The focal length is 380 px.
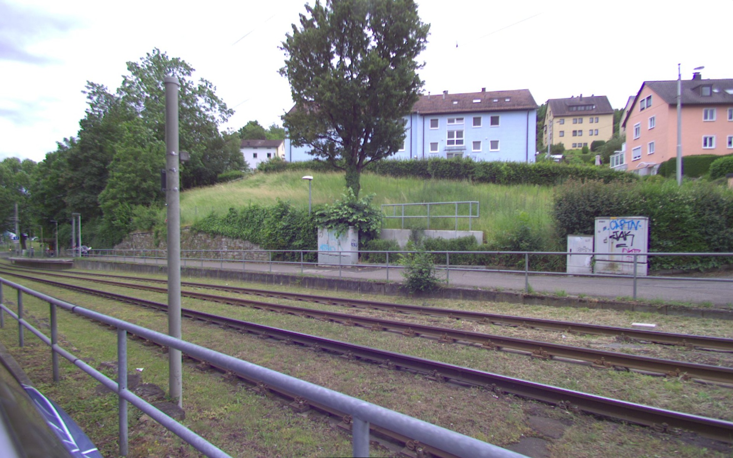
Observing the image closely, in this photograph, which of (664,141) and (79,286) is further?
(664,141)

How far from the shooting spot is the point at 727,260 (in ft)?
29.9

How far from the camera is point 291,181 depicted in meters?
35.0

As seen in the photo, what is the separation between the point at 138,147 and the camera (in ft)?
124

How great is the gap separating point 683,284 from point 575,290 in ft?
7.04

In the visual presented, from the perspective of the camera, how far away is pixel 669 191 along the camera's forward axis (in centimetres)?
939

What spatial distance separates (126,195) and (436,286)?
38.2 metres

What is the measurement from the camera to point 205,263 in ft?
63.8

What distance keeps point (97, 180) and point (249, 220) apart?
30044mm

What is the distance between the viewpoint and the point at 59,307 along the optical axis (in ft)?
36.0

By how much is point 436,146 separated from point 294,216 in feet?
110

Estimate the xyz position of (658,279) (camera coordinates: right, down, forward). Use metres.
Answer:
(6.69, 1.13, 8.57)

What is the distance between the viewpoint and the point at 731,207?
29.3 feet

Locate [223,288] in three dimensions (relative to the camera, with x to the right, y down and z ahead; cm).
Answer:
(-487, 210, 1355)

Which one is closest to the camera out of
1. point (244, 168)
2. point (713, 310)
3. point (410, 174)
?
point (713, 310)

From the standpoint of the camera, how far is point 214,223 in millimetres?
24251

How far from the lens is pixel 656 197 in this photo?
938 centimetres

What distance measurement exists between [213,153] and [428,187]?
35.5 metres

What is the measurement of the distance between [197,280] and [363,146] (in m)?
12.1

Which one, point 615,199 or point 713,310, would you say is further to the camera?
point 615,199

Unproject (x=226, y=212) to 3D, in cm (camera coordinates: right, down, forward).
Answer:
(-837, -92, 2375)

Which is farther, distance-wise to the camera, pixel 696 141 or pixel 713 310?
pixel 696 141

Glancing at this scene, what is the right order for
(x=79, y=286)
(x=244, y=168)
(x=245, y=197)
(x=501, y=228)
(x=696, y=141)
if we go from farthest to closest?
1. (x=244, y=168)
2. (x=696, y=141)
3. (x=245, y=197)
4. (x=79, y=286)
5. (x=501, y=228)
